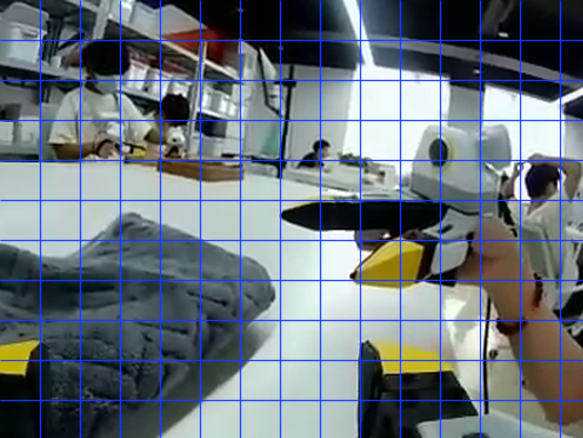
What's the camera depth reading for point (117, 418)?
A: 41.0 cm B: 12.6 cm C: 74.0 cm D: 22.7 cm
B
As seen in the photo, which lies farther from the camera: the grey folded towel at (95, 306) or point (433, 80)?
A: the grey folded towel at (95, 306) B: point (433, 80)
B
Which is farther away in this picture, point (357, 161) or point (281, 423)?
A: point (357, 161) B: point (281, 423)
A
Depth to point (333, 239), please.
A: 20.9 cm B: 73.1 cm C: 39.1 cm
B
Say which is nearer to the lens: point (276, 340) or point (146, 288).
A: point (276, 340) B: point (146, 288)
B
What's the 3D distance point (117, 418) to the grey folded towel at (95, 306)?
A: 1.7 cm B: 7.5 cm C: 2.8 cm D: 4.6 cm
B
